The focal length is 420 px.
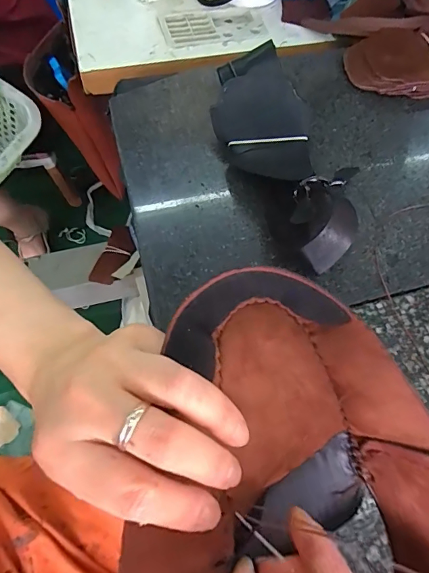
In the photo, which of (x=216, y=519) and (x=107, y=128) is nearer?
(x=216, y=519)

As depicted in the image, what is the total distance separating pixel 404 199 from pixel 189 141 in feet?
0.78

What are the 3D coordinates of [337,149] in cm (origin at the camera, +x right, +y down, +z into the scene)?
(13.9, -15.6, 45.1)

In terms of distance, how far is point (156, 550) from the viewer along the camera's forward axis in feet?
0.62

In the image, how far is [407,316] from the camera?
35.4 centimetres

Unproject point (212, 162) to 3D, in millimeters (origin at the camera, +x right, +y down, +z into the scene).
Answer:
(-1, -134, 435)

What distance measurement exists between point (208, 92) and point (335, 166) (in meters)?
0.18

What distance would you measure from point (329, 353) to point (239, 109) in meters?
0.30

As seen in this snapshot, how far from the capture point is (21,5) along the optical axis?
0.84 meters

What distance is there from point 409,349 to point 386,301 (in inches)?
1.77

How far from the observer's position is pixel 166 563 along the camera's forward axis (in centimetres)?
19.4

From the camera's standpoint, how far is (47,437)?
18.1 centimetres

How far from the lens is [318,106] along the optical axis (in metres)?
0.49

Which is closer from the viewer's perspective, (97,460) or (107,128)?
(97,460)

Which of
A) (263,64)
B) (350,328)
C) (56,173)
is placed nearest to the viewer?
(350,328)

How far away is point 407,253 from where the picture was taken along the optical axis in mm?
387

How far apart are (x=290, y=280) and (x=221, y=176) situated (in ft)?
0.81

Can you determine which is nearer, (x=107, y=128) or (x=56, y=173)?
(x=107, y=128)

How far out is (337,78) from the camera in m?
0.51

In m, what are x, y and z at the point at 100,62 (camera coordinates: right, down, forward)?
(-0.153, -0.303, 0.542)

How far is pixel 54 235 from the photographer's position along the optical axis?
128.5 cm

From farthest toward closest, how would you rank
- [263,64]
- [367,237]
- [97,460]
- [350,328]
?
[263,64] > [367,237] > [350,328] > [97,460]

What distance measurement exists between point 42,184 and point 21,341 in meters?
1.14
